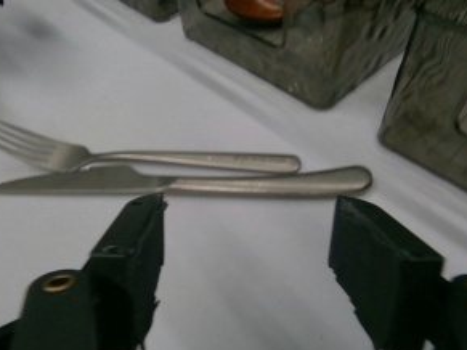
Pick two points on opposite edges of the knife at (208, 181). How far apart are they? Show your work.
Physical size ≈ 21.2 cm
Endpoints: (12, 181), (371, 181)
Size in the image = 371 - 12 = 359 px
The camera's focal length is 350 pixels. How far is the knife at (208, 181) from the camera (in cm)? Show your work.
Distance = focal length × physical size / size in the image = 350 × 21.2 / 359 = 20.7 cm
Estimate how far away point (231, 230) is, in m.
0.18
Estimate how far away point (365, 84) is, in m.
0.23
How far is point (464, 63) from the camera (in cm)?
14.1
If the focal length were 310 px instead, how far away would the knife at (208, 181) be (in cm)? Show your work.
Distance = focal length × physical size / size in the image = 310 × 21.2 / 359 = 18.3 cm
